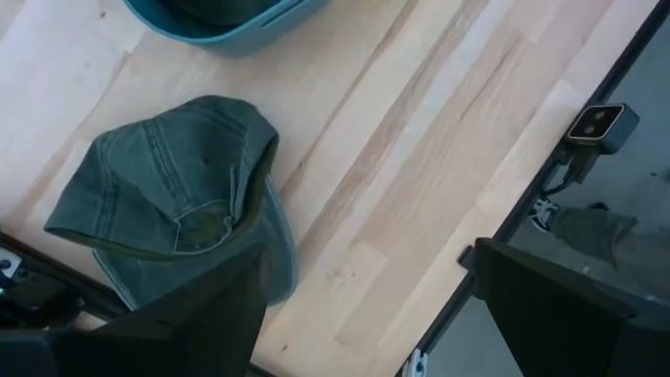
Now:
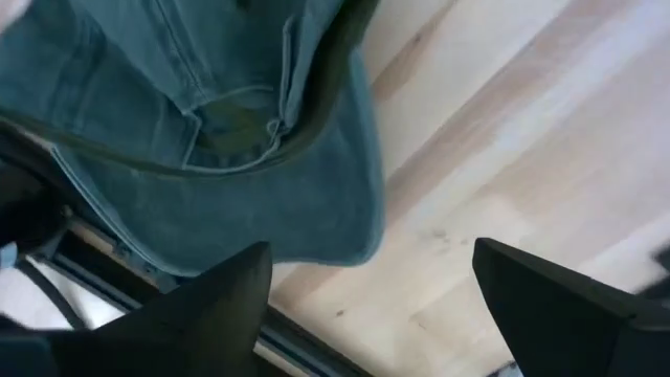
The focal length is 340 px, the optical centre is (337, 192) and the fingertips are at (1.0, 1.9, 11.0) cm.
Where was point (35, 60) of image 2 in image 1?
[84, 202]
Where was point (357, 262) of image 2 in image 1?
[285, 296]
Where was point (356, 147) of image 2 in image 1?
[275, 224]
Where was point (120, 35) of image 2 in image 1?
[140, 182]
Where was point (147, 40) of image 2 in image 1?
[158, 183]
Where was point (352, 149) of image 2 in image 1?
[273, 226]
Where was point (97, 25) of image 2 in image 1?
[119, 178]
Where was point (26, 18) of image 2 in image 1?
[74, 179]
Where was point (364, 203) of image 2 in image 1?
[285, 257]
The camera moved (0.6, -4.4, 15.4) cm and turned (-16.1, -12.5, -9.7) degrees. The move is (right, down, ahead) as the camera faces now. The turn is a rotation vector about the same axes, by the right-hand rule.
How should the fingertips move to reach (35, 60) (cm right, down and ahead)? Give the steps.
In image 1: (84, 202)
Lens distortion: small
With the camera's turn undone = (84, 202) rotated by (16.1, 12.5, 9.7) degrees = (186, 75)
Shift in x = 186 − 35 = 151 px
Pixels from centre = 186 − 337 = -151 px
Depth = (focal length × move right − pixels from centre × move ahead) / shift = (340 × 0.6 − (-151) × 15.4) / 151 = (204 − (-2325.4)) / 151 = 2529.4 / 151 = 16.8 cm
Right of the camera ≈ -15.1 cm
Down from the camera ≈ -6.6 cm
Offset = (right, down, depth) − fingertips = (-15.1, -6.6, 16.8) − (1.0, 1.9, 11.0) = (-16.1, -8.5, 5.8) cm
If I closed now, would that point be between the fingertips? no
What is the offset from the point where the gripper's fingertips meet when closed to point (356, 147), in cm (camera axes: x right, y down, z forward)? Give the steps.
In image 1: (275, 224)
Lens distortion: small
With the camera's turn undone = (275, 224) rotated by (16.1, 12.5, 9.7) degrees = (353, 123)
Shift in y = 123 − 147 = -24 px
Pixels from centre = 123 − 192 = -69 px
Depth = (focal length × move down − pixels from centre × move ahead) / shift = (340 × (-4.4) − (-69) × 15.4) / (-24) = (-1496 − (-1062.6)) / (-24) = -433.4 / (-24) = 18.1 cm
Right of the camera = (x − centre x) × depth / focal length = (356 − 337) × 18.1 / 340 = 1.0 cm
Down from the camera = (y − centre y) × depth / focal length = (147 − 192) × 18.1 / 340 = -2.4 cm
Offset = (right, down, depth) − fingertips = (1.0, -2.4, 18.1) − (1.0, 1.9, 11.0) = (0.0, -4.3, 7.1) cm
If I closed now, would that point be between the fingertips? no
